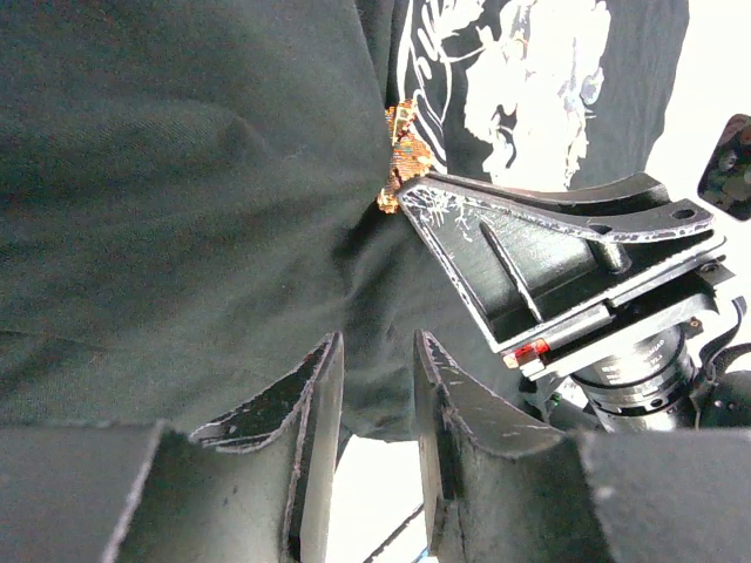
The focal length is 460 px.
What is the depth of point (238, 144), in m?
0.156
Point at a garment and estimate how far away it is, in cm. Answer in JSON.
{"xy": [194, 147], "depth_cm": 14.5}
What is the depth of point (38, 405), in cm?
13.3
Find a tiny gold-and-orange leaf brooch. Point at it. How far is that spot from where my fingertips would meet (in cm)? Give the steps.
Where the fingertips would meet: pixel (377, 341), depth ≈ 14.9 cm
Tiny gold-and-orange leaf brooch: pixel (413, 158), depth ≈ 20.0 cm
Ahead = object depth − fingertip depth = 20.0 − 14.9 = 5.1 cm
Right of the fingertips ≈ 1.5 cm
Down from the fingertips ≈ -7.3 cm
Total distance = √(ahead² + right² + down²) = √(5.1² + 1.5² + (-7.3)²) = 9.0 cm
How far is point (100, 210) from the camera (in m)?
0.130
